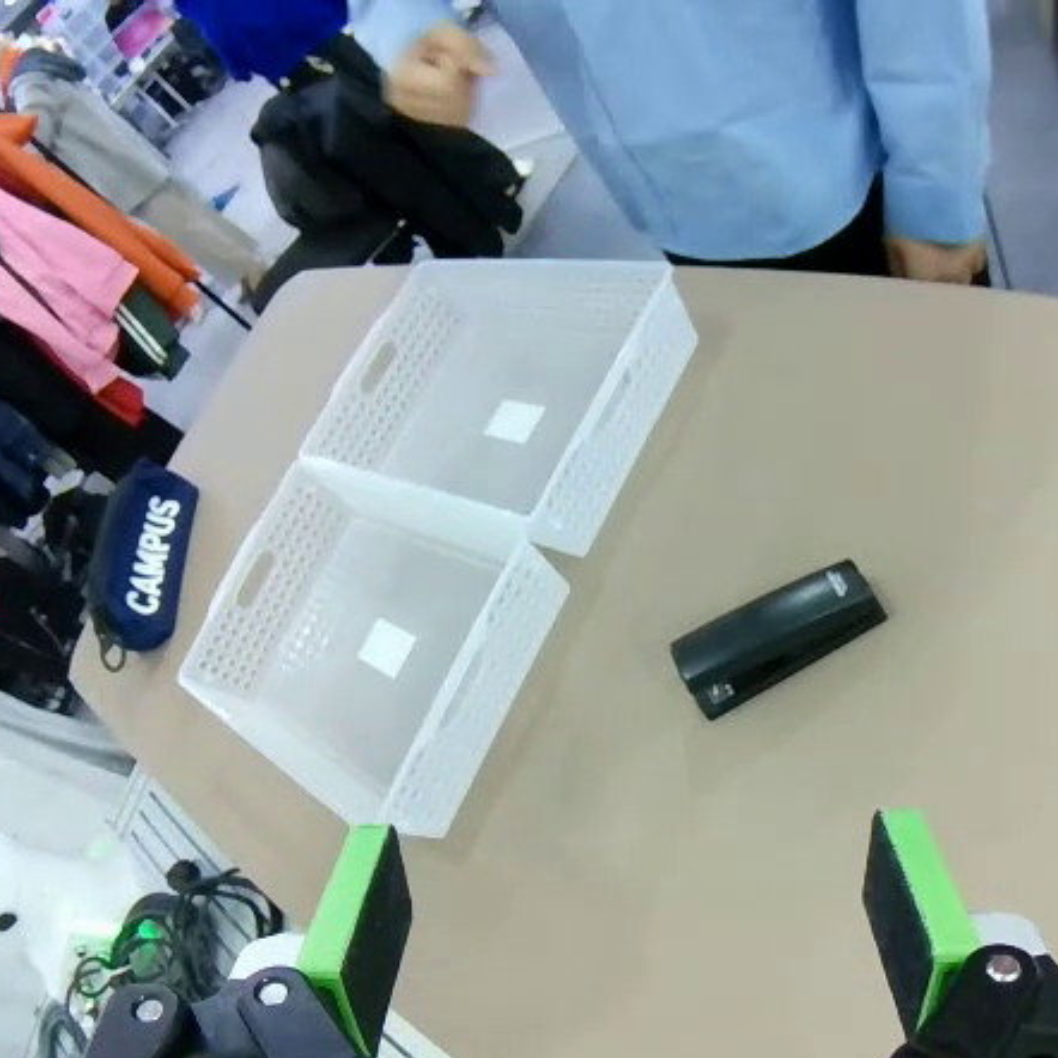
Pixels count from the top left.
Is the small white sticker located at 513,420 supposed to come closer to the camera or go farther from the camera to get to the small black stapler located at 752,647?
Closer.

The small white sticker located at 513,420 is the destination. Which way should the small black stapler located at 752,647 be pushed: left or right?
Left.

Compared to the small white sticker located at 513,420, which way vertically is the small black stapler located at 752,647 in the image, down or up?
Down.

